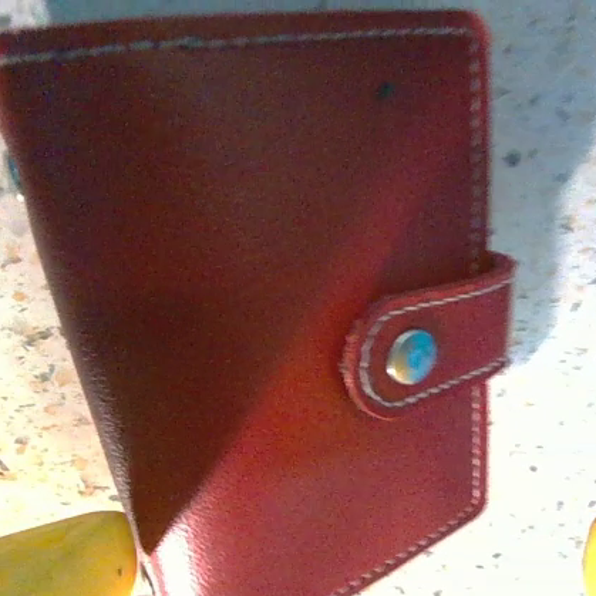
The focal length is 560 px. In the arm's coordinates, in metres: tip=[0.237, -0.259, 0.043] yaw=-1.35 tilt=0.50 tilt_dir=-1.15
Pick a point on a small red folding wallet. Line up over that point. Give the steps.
Small red folding wallet: at (253, 185)
Spot straight below the gripper: (331, 509)
Offset right in the image ≈ -0.009 m
Offset up in the image ≈ 0.058 m
Image right, in the arm's axes = (cos(yaw), sin(yaw)) = (cos(-1.35), sin(-1.35)) = (0.219, -0.976)
Image up, in the arm's axes = (-sin(yaw), cos(yaw)) = (0.976, 0.219)
Move = offset right × image right + offset up × image up = -0.009 × (0.219, -0.976) + 0.058 × (0.976, 0.219) = (0.055, 0.021) m
Goal = tip + move = (0.237, -0.259) + (0.055, 0.021) = (0.292, -0.238) m
Distance to move = √(0.055² + 0.021²) = 0.059 m
Lined up already (within 0.02 m)? 0.059 ≥ 0.02, so no
